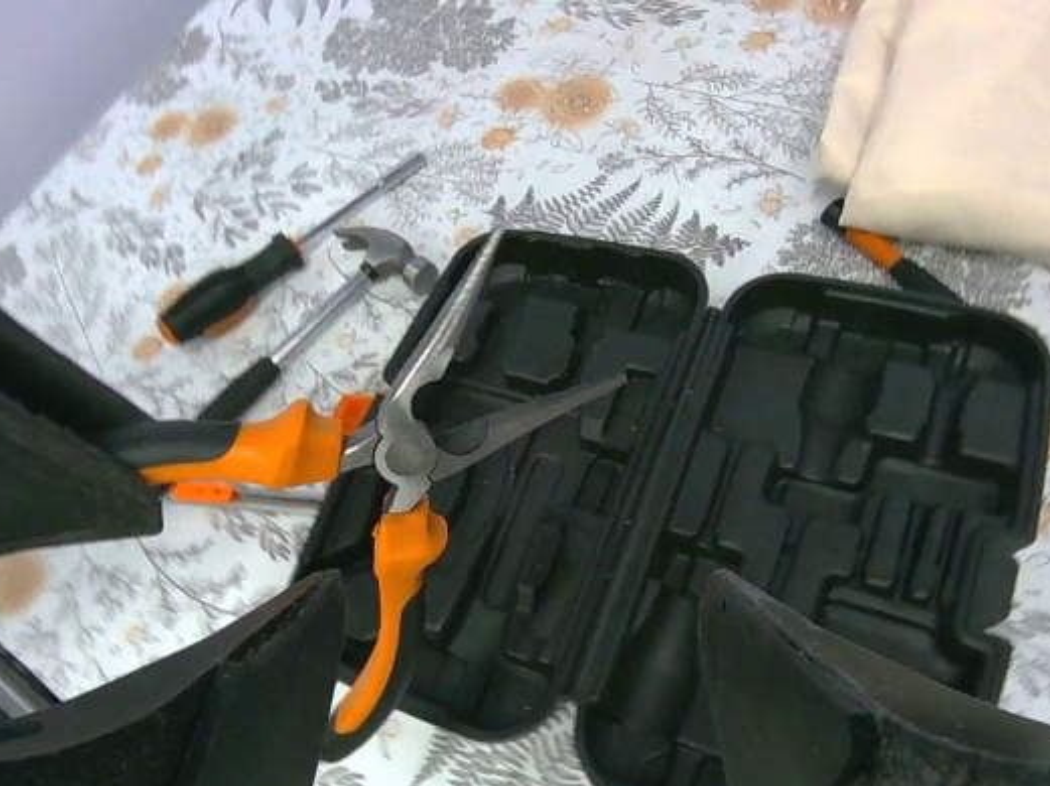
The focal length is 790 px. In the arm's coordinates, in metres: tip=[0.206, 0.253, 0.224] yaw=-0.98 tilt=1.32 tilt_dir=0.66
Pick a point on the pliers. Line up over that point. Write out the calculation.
Pliers: at (299, 448)
Going straight down, the gripper lands at: (642, 742)
Gap right in the image ≈ -0.053 m
Gap up in the image ≈ 0.039 m
Image right, in the arm's axes = (cos(yaw), sin(yaw)) = (cos(-0.98), sin(-0.98)) = (0.557, -0.830)
Image up, in the arm's axes = (-sin(yaw), cos(yaw)) = (0.830, 0.557)
Move = gap right · image right + gap up · image up = -0.053 · (0.557, -0.830) + 0.039 · (0.830, 0.557) = (0.003, 0.066) m
Target = tip + move = (0.206, 0.253) + (0.003, 0.066) = (0.209, 0.319) m
Distance to move = √(0.003² + 0.066²) = 0.066 m
Lined up to begin with (within 0.02 m)? 0.066 ≥ 0.02, so no
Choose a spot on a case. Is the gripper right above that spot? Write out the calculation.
Case: at (823, 438)
Going straight down, the gripper lands at: (642, 742)
Gap right in the image ≈ 0.091 m
Gap up in the image ≈ 0.130 m
Image right, in the arm's axes = (cos(yaw), sin(yaw)) = (cos(-0.98), sin(-0.98)) = (0.557, -0.830)
Image up, in the arm's axes = (-sin(yaw), cos(yaw)) = (0.830, 0.557)
Move = gap right · image right + gap up · image up = 0.091 · (0.557, -0.830) + 0.130 · (0.830, 0.557) = (0.159, -0.003) m
Target = tip + move = (0.206, 0.253) + (0.159, -0.003) = (0.365, 0.250) m
Distance to move = √(0.159² + (-0.003)²) = 0.159 m
Lined up (within 0.02 m)? 0.159 ≥ 0.02, so no
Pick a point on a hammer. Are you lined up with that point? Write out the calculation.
Hammer: at (387, 256)
Going straight down, the gripper lands at: (642, 742)
Gap right in the image ≈ -0.131 m
Gap up in the image ≈ 0.277 m
Image right, in the arm's axes = (cos(yaw), sin(yaw)) = (cos(-0.98), sin(-0.98)) = (0.557, -0.830)
Image up, in the arm's axes = (-sin(yaw), cos(yaw)) = (0.830, 0.557)
Move = gap right · image right + gap up · image up = -0.131 · (0.557, -0.830) + 0.277 · (0.830, 0.557) = (0.157, 0.263) m
Target = tip + move = (0.206, 0.253) + (0.157, 0.263) = (0.363, 0.516) m
Distance to move = √(0.157² + 0.263²) = 0.306 m
Lined up (within 0.02 m)? 0.306 ≥ 0.02, so no
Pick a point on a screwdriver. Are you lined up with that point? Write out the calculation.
Screwdriver: at (218, 303)
Going straight down, the gripper lands at: (642, 742)
Gap right in the image ≈ -0.236 m
Gap up in the image ≈ 0.257 m
Image right, in the arm's axes = (cos(yaw), sin(yaw)) = (cos(-0.98), sin(-0.98)) = (0.557, -0.830)
Image up, in the arm's axes = (-sin(yaw), cos(yaw)) = (0.830, 0.557)
Move = gap right · image right + gap up · image up = -0.236 · (0.557, -0.830) + 0.257 · (0.830, 0.557) = (0.082, 0.339) m
Target = tip + move = (0.206, 0.253) + (0.082, 0.339) = (0.288, 0.592) m
Distance to move = √(0.082² + 0.339²) = 0.349 m
Lined up (within 0.02 m)? 0.349 ≥ 0.02, so no
